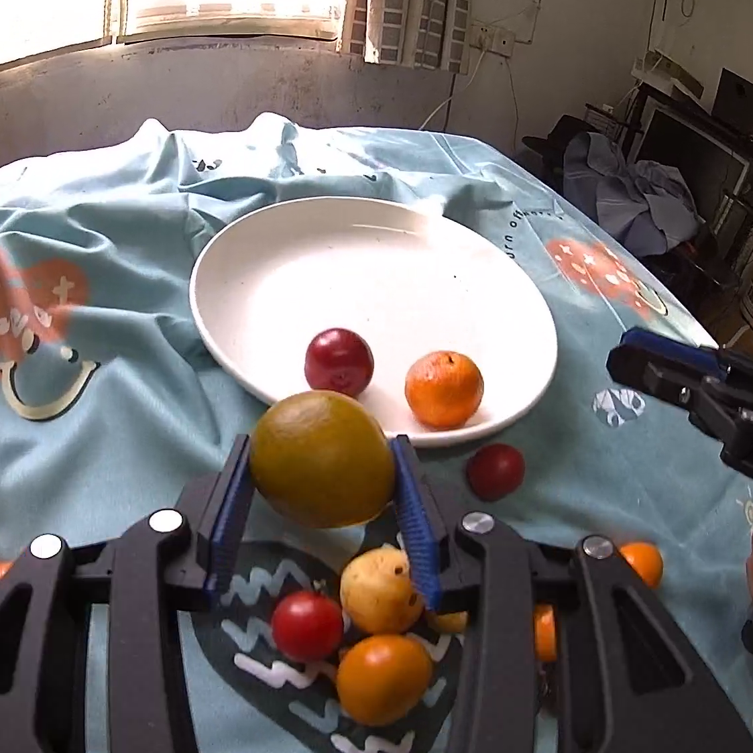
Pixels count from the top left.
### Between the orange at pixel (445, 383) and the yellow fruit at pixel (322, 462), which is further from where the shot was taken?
orange

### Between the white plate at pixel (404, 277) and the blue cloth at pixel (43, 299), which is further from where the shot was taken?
white plate

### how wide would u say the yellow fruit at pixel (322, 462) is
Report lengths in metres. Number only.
0.037

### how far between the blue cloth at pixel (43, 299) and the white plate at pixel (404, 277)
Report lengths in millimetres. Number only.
282

